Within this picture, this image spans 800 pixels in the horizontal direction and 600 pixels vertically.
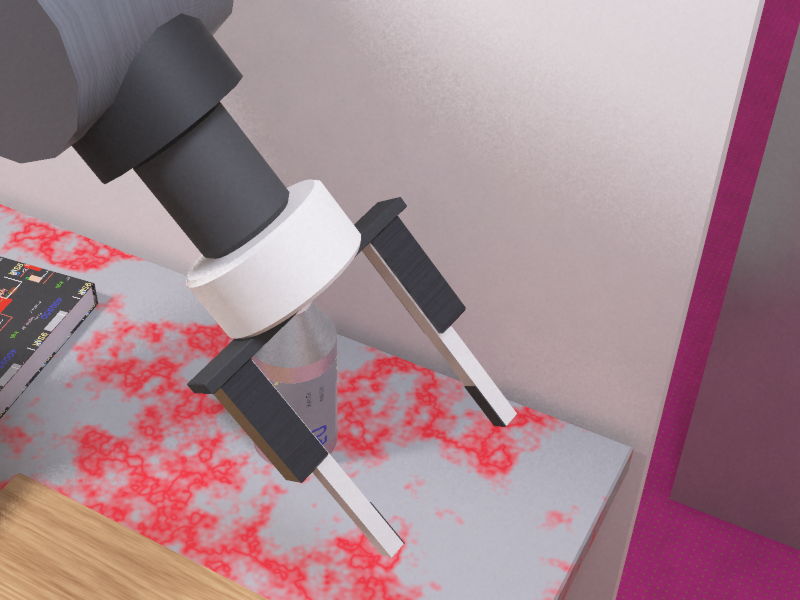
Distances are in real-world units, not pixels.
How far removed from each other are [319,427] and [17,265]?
324 millimetres

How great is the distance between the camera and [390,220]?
56.7 cm

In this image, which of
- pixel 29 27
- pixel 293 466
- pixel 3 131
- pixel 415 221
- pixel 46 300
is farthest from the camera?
pixel 46 300

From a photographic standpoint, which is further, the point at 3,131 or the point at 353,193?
the point at 353,193

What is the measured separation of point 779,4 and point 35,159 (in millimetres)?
2931

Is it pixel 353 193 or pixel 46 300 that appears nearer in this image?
pixel 353 193

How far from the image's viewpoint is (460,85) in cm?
81.3

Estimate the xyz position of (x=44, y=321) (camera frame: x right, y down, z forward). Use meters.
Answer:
(-0.284, 0.017, 0.974)

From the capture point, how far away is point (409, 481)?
0.893 m

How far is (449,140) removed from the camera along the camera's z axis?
84.5 cm

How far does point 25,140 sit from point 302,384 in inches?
15.12

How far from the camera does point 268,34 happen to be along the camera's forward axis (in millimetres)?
866

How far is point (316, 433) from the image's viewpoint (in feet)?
2.890

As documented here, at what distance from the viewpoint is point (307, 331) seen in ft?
2.720

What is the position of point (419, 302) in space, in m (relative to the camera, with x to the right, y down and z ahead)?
(0.009, 0.001, 0.577)

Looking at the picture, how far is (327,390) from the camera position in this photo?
863 millimetres

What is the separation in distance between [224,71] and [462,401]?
0.497 m

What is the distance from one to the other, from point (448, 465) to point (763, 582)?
1042 millimetres

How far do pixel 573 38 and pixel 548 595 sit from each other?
36.7 cm

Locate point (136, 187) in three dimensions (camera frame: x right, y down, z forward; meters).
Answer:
(-0.223, -0.095, 1.035)

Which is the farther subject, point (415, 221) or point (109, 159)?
point (415, 221)

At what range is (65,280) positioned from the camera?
3.321 ft

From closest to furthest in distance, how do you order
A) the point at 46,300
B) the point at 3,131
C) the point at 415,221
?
the point at 3,131, the point at 415,221, the point at 46,300
